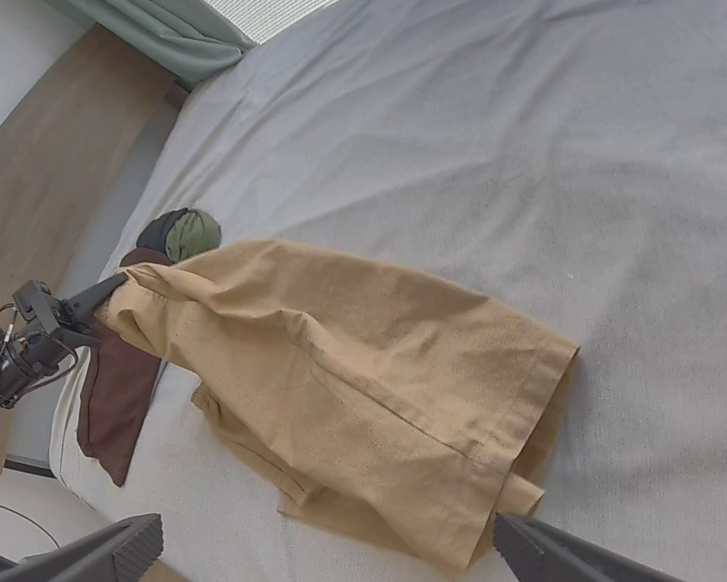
Depth to point [237, 26], please.
a: 4714 mm b: 9685 mm c: 2295 mm d: 1117 mm
d
What's the range from the camera to point [80, 234]?
a: 1385 mm b: 353 mm c: 878 mm d: 557 mm
c
Which one's nearer, point [347, 87] or point [279, 14]?
a: point [347, 87] b: point [279, 14]
a
What distance is point [188, 389] from the camera at?
a: 460 mm b: 835 mm
a
